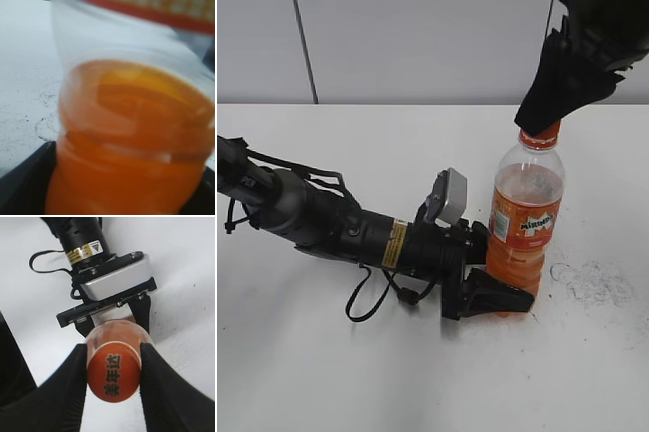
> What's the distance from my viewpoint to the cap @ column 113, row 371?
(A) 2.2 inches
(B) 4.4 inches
(B)
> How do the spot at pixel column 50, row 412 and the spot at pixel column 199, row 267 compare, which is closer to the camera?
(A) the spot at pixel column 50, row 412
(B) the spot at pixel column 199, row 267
(A)
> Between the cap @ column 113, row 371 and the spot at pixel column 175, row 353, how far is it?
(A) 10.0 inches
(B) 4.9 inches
(A)
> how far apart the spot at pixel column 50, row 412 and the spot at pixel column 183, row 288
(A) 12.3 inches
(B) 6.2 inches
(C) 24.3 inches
(A)
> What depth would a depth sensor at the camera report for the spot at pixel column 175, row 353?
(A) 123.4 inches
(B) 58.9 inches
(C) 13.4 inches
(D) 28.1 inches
(C)
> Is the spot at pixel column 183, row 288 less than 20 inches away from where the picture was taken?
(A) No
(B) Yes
(B)
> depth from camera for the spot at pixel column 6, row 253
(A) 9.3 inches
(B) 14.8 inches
(B)
